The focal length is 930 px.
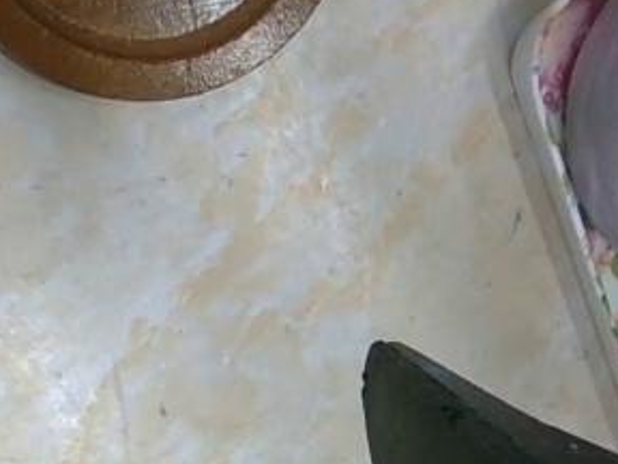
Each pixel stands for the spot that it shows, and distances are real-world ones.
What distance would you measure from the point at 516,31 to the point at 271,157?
83 millimetres

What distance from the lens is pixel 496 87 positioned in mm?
287

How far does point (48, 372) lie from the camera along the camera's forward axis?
23.7 cm

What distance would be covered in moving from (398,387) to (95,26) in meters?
0.124

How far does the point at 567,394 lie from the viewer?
32.2cm

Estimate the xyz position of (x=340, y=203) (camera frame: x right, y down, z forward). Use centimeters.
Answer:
(0.7, -0.8, 26.9)

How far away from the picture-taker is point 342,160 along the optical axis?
26.7cm

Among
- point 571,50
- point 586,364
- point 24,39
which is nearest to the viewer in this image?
point 24,39

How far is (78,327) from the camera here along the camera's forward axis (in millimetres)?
239

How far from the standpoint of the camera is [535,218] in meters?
0.302

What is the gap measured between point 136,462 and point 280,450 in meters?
0.044

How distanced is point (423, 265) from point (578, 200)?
0.052 meters

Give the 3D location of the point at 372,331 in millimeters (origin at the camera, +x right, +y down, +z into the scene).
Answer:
(17, 29, 283)

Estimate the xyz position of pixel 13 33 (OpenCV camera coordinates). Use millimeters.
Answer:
(-68, -47, 208)

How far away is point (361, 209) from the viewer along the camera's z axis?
273 millimetres

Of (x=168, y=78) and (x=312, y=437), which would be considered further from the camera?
(x=312, y=437)

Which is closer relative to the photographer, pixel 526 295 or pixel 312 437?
pixel 312 437

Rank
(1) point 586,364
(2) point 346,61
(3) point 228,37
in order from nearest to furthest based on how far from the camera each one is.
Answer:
(3) point 228,37 → (2) point 346,61 → (1) point 586,364

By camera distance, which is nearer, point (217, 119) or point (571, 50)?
point (217, 119)

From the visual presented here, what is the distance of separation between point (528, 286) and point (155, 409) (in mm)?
124

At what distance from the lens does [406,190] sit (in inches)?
10.98

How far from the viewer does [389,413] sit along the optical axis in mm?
142
